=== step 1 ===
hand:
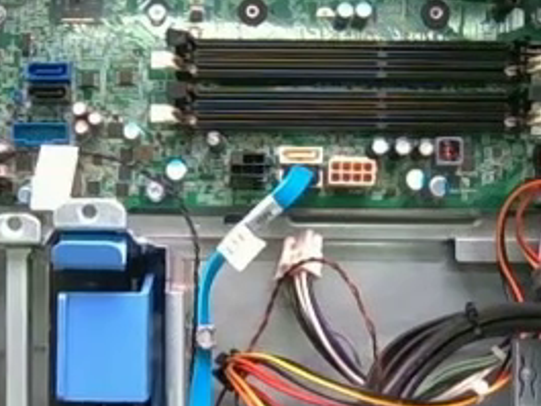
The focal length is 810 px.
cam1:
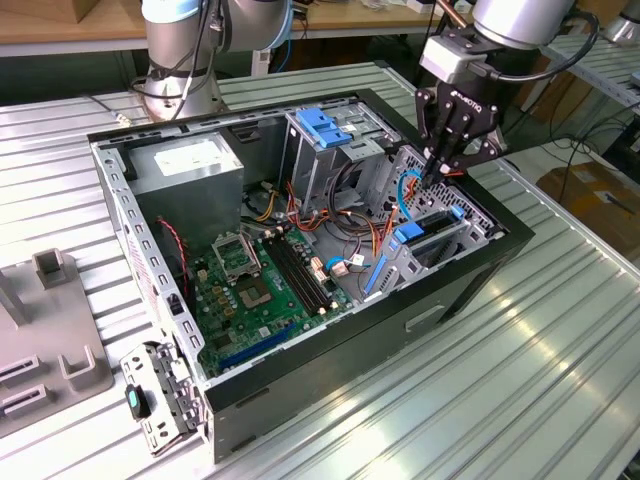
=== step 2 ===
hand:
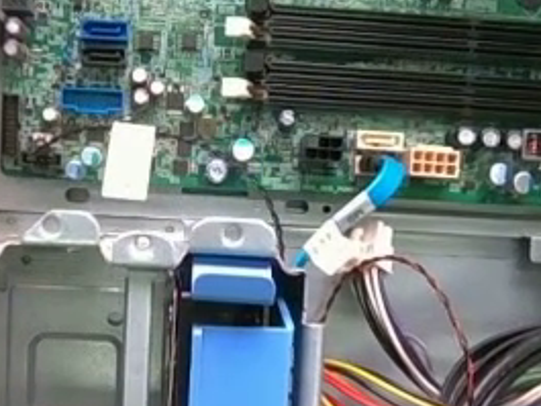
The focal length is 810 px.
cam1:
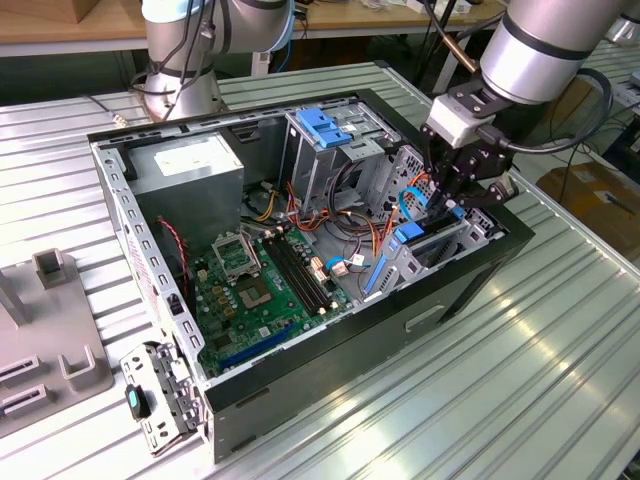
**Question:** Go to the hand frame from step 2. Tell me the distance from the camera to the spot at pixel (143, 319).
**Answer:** The spot at pixel (143, 319) sits about 16.5 centimeters away.

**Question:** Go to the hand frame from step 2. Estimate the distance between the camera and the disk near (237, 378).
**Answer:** The camera is 16.3 centimeters from the disk near (237, 378).

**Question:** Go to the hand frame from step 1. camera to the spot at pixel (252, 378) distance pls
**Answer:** The spot at pixel (252, 378) sits about 31.5 centimeters away.

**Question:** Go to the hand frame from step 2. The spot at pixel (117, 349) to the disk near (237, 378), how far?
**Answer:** It's about 15.9 centimeters.

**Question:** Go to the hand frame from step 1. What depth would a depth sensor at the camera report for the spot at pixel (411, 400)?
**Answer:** Approximately 27.2 centimeters.

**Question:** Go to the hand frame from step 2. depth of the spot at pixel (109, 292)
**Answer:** Roughly 31.2 centimeters from the viewpoint.

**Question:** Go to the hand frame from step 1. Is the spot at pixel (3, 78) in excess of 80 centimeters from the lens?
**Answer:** No.

